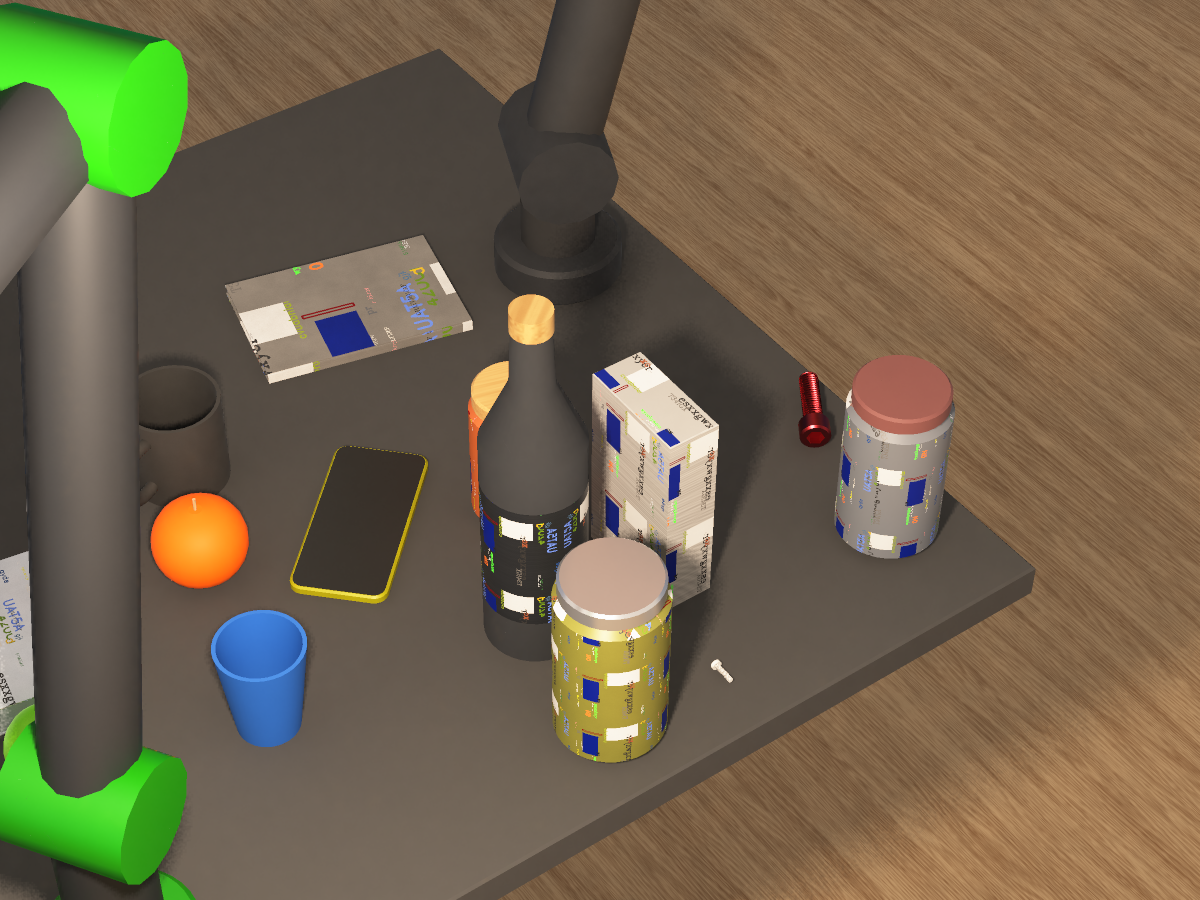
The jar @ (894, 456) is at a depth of 1.78 m.
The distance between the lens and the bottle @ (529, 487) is 1.66 m.
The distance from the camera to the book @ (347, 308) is 2.05 m.
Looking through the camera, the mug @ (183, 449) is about 1.85 m away.
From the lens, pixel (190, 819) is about 1.68 m away.
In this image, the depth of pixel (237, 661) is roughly 1.72 m.
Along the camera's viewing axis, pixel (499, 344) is 2.03 m out.
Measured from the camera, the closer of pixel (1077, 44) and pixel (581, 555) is pixel (581, 555).
